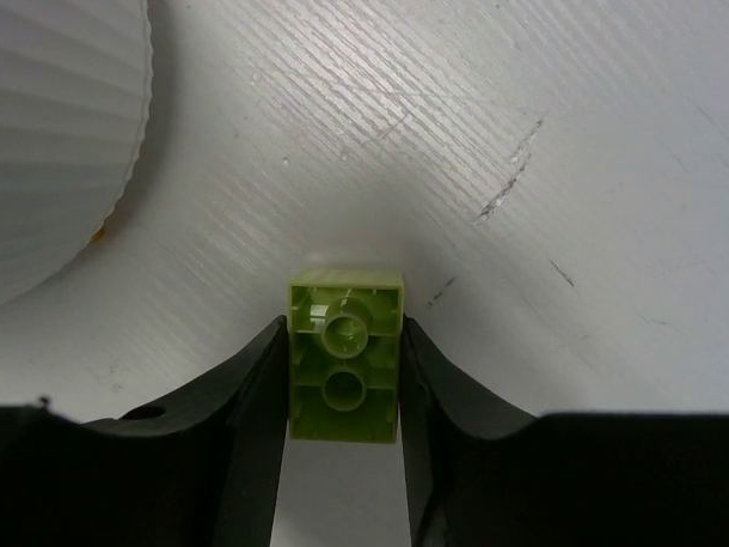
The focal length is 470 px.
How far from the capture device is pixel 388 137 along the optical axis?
14.0 centimetres

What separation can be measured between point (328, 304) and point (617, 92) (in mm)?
104

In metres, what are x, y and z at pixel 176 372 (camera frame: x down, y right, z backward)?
(0.034, -0.064, -0.159)

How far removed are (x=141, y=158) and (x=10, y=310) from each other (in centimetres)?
7.1

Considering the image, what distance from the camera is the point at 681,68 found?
13.3cm

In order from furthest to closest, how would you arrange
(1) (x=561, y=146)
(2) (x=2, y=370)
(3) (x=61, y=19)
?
1. (2) (x=2, y=370)
2. (1) (x=561, y=146)
3. (3) (x=61, y=19)

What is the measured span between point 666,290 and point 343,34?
0.13 m

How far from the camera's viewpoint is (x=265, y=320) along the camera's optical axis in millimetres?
154

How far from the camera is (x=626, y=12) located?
131mm

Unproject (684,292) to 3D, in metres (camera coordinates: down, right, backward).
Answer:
(0.006, 0.102, -0.146)

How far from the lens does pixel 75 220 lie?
11.1 centimetres

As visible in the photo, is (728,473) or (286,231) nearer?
(728,473)

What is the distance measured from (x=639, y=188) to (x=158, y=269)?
15.3 cm

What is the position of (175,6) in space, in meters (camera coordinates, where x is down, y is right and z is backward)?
(-0.077, -0.055, -0.135)

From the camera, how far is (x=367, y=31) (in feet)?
0.44

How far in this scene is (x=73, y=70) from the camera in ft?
0.30

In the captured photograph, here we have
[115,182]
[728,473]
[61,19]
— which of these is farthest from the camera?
[115,182]

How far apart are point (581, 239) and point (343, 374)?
8.4cm

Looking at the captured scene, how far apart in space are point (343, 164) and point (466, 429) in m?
0.10

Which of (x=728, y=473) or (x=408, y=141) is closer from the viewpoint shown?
(x=728, y=473)

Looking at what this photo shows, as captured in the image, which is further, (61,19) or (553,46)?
(553,46)

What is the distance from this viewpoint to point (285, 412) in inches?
4.83

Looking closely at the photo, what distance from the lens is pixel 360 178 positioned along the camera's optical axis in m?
0.14
